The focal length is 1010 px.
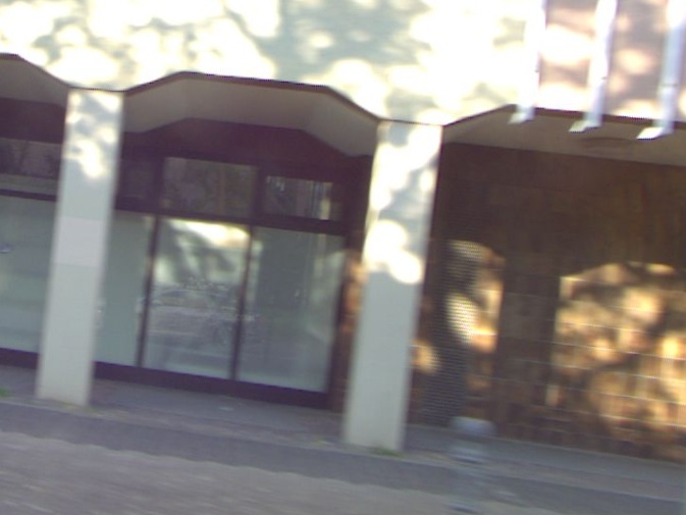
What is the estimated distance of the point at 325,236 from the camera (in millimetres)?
13029

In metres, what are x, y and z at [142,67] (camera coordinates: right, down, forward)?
(-2.01, -1.85, 10.03)

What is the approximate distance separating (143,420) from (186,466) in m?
2.13

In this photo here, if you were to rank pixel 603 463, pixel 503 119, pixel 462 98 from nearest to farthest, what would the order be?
pixel 462 98, pixel 503 119, pixel 603 463

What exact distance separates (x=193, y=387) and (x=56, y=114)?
12.5ft

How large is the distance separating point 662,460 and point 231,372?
201 inches

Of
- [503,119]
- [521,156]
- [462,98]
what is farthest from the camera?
[521,156]

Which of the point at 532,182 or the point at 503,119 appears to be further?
the point at 532,182

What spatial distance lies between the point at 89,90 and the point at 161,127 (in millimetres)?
2742

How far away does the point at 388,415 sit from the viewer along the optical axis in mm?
10253

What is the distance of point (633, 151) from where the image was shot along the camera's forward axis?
11864 mm

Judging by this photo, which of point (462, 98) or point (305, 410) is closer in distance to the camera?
point (462, 98)

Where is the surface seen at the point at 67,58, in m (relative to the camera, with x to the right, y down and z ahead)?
(-2.76, -1.97, 9.97)

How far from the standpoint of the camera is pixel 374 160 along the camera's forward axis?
1279 cm

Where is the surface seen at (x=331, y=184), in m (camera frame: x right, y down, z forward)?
(-0.18, -0.89, 13.00)

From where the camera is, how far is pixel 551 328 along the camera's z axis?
13.0 m

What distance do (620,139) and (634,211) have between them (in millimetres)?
1688

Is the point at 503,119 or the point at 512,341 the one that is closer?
the point at 503,119

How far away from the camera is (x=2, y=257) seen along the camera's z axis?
1250cm

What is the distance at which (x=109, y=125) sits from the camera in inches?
394

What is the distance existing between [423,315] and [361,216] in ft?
4.51

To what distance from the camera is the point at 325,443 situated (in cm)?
1035

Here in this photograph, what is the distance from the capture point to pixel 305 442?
401 inches
